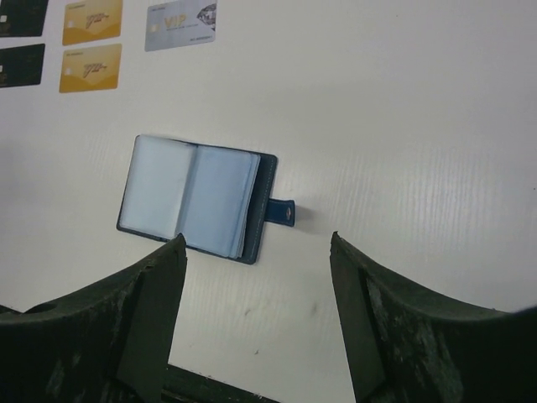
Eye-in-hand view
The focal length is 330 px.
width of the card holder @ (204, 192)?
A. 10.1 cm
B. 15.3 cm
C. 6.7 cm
A
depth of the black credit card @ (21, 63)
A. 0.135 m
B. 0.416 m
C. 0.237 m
B
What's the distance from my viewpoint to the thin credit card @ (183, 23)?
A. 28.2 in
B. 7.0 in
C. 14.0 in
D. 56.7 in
C
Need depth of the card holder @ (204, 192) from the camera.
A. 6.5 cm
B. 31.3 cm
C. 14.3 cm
B
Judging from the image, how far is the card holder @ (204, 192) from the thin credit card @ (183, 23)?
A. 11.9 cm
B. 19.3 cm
B
